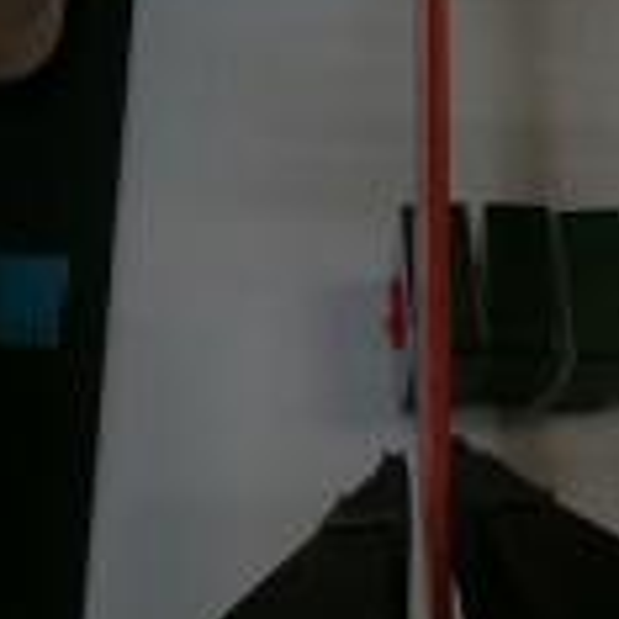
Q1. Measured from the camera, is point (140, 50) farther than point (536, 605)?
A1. Yes.

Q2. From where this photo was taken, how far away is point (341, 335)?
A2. 0.259 meters.

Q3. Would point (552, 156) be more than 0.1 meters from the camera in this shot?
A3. Yes.

